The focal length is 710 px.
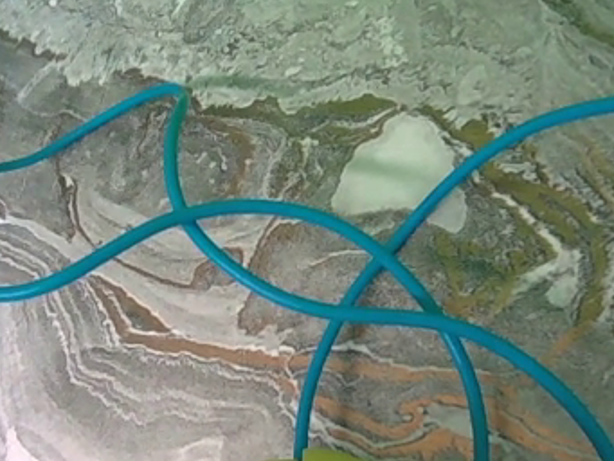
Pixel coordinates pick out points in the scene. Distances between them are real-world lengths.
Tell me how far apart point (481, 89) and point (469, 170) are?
0.48 inches

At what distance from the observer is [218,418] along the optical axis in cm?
10.4

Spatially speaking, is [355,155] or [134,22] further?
[134,22]

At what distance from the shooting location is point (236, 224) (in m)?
0.110

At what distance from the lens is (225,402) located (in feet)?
0.343

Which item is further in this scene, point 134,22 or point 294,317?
point 134,22

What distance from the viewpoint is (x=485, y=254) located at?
0.093 m

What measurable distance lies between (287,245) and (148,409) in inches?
1.34

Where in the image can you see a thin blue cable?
[303,400]

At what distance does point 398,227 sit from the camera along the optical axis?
97mm

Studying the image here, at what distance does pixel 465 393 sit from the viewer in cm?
9.1

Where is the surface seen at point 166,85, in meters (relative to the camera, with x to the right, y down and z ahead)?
(-0.025, -0.026, 0.124)

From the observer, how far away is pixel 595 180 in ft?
0.293

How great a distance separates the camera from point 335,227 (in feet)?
0.326

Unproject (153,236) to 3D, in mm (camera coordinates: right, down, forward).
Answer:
(-25, 1, 117)
